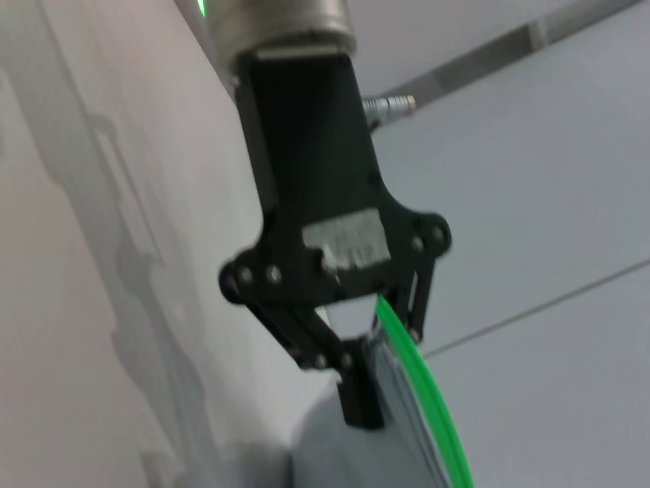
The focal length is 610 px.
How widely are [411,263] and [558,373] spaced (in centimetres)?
44.3

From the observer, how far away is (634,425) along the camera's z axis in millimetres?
522

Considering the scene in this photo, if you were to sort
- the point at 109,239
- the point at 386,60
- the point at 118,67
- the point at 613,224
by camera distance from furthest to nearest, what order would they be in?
the point at 386,60
the point at 613,224
the point at 118,67
the point at 109,239

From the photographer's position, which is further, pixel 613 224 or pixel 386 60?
pixel 386 60

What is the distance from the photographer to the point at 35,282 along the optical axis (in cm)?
18.8

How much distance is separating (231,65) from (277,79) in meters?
0.020

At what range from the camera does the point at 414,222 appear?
0.724ft

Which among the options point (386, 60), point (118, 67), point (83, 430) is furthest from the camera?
point (386, 60)

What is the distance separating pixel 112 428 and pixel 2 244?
0.212ft

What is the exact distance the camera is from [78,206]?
238mm

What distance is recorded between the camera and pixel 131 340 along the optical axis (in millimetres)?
231

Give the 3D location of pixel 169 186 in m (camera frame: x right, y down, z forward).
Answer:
(-0.097, -0.035, 0.366)

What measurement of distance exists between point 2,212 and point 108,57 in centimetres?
20.9

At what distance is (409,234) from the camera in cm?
21.9

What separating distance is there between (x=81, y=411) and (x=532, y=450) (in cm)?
47.0

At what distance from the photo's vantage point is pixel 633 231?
67.9cm

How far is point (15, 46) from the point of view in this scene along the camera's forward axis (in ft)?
0.819

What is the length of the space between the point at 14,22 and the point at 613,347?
55.0 cm

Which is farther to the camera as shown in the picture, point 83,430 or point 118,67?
point 118,67

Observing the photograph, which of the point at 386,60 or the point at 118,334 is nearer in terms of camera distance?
the point at 118,334

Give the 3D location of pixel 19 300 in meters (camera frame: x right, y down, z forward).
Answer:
(-0.089, 0.016, 0.177)

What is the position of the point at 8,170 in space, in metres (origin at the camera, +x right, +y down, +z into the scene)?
(-0.105, -0.024, 0.201)

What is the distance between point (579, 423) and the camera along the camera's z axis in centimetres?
54.9
